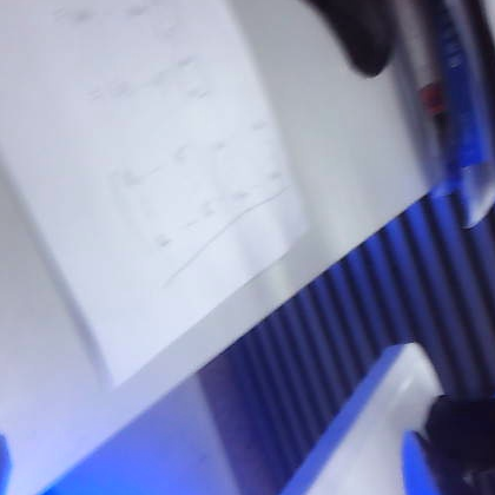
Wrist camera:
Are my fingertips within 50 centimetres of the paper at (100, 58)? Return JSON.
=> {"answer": true}
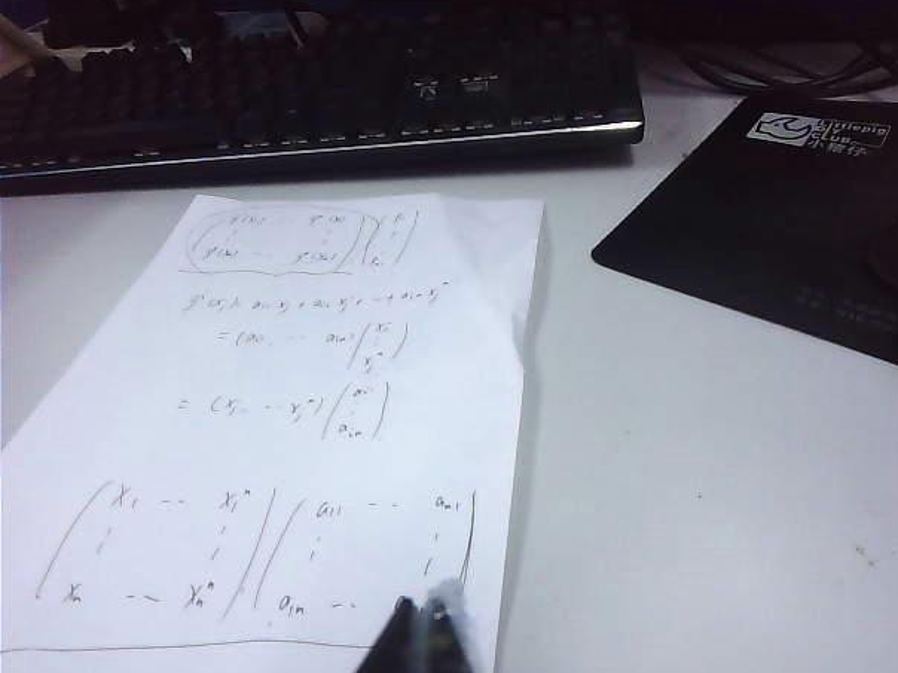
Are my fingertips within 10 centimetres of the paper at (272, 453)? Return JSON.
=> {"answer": false}
